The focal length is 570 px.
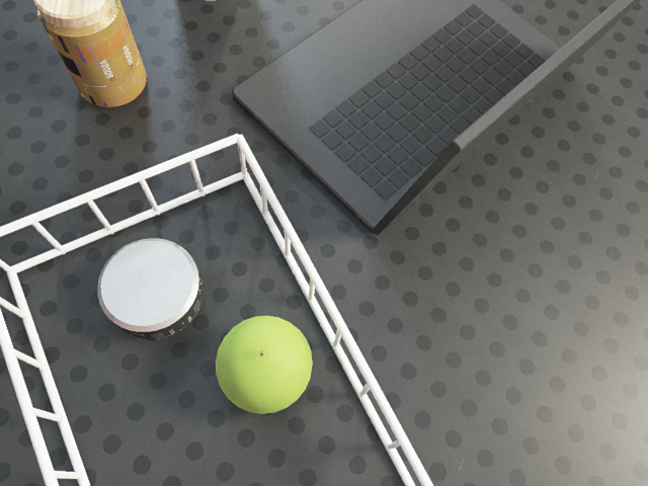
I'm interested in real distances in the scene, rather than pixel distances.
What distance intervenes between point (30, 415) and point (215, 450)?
0.143 meters

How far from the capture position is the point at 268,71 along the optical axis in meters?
0.613

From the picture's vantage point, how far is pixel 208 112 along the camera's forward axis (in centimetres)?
60.3

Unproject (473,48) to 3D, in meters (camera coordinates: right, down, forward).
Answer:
(0.169, -0.220, 0.639)

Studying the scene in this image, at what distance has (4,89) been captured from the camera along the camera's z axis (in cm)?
60.1

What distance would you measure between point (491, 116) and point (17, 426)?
442 millimetres

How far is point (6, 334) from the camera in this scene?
0.431 meters

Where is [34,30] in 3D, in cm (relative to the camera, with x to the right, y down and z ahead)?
(-31.7, -23.3, 63.3)

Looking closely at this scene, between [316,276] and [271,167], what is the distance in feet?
0.548

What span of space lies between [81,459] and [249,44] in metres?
0.449

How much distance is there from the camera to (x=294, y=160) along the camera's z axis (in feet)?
1.921

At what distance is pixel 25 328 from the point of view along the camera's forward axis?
0.499 meters

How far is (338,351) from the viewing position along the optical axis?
0.502m

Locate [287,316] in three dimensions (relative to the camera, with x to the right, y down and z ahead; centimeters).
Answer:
(-3.4, 6.7, 52.1)

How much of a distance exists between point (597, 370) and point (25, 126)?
0.605 m

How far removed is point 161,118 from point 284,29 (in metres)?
0.177

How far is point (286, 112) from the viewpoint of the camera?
0.593 meters

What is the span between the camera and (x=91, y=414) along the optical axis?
481 millimetres
